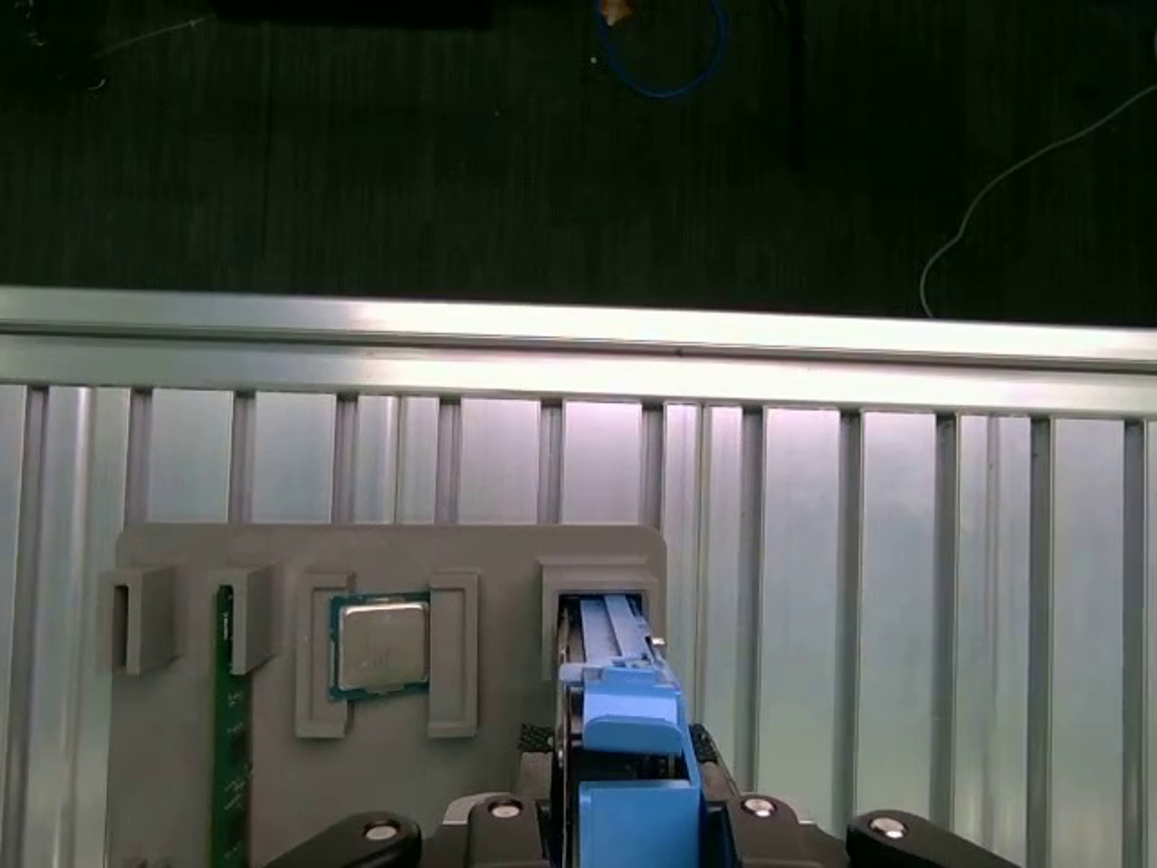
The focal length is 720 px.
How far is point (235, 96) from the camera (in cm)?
107.3
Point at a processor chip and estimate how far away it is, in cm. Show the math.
Location: (380, 633)
Opposite edges: (378, 597), (378, 695)
Size in pixels = 695 - 597 = 98 px
Real size ~ 3.6 cm
Distance = focal length * real size / size in pixels = 720 * 3.6 / 98 = 26.4 cm
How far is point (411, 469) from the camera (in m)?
0.279
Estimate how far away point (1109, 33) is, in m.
1.170
